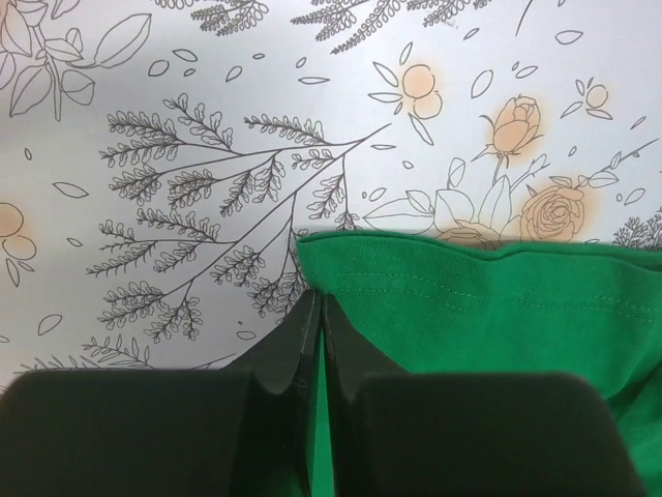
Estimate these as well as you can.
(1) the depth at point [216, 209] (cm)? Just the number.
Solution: 13.4
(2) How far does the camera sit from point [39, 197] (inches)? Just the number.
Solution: 5.0
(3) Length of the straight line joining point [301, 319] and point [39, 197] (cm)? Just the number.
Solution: 9.1
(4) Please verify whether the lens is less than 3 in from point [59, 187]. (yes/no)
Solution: no
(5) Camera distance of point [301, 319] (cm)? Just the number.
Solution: 11.3
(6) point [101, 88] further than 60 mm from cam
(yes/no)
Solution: yes
